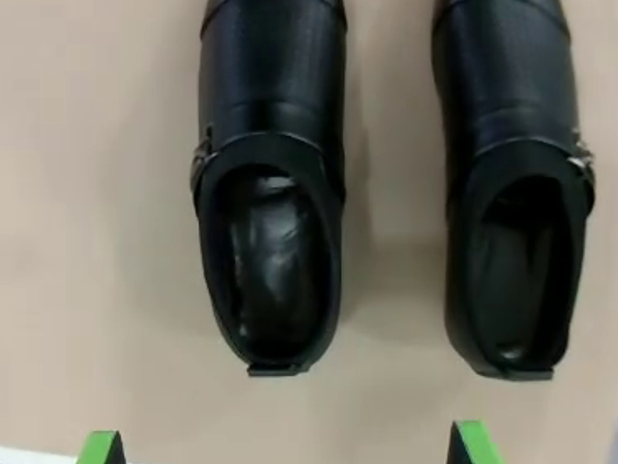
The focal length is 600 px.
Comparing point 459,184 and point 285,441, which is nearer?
point 459,184

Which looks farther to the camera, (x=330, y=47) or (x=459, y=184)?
(x=330, y=47)

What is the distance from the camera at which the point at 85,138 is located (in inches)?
14.69

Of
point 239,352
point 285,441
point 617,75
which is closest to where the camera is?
point 239,352

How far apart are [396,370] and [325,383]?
4.8 centimetres

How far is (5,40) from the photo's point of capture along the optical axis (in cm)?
36.4

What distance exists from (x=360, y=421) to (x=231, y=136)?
0.220 m

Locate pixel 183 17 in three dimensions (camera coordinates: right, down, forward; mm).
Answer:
(-78, -136, 358)

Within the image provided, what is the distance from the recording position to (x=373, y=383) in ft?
1.277

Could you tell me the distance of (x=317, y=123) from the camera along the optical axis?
0.290 metres

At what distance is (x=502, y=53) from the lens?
0.970ft

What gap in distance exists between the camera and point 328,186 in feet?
0.940

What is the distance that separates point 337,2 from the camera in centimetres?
32.5

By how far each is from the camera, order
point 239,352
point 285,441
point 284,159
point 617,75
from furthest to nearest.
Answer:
point 285,441
point 617,75
point 239,352
point 284,159

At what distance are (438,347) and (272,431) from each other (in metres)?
0.127

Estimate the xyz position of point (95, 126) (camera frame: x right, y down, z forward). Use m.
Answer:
(-0.138, -0.070, 0.372)

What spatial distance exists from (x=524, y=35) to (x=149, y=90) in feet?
0.745

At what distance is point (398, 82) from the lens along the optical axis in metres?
0.359

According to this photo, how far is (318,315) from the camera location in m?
0.299

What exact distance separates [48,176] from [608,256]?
1.243 ft

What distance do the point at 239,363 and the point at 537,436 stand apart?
21.8 centimetres

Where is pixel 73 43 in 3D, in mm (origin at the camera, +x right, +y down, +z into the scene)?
(-153, -126, 363)

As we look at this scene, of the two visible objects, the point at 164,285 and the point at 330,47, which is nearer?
the point at 330,47
